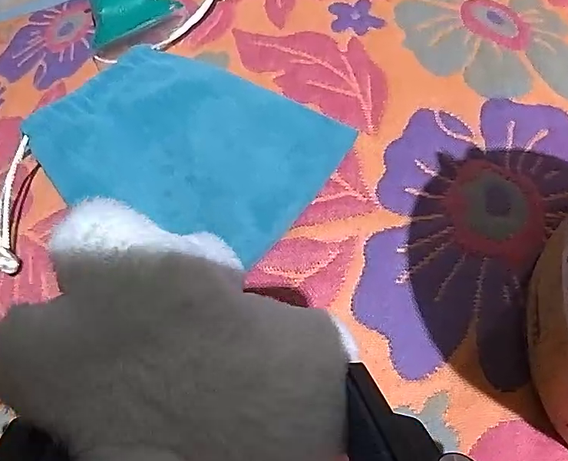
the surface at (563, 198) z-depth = 16.1 centimeters.
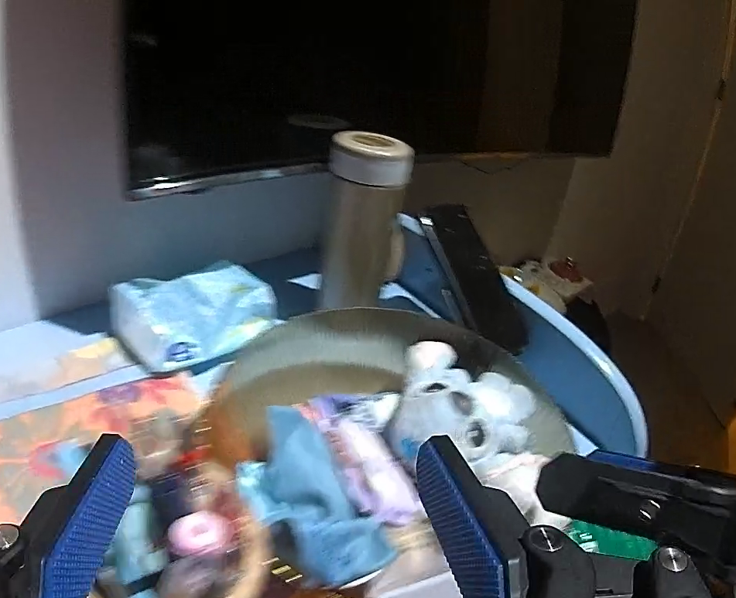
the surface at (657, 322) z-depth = 217.9 centimeters.
